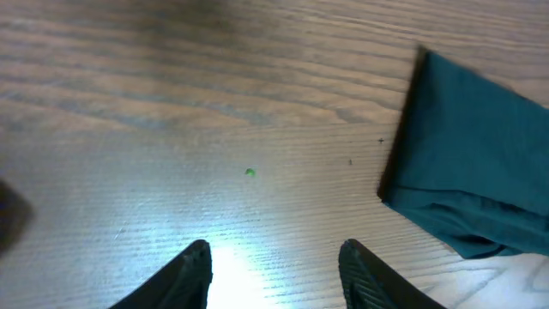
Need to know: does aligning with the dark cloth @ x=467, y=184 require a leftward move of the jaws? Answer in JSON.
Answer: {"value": false}
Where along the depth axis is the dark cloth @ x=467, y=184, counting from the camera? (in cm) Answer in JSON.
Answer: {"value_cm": 28.8}
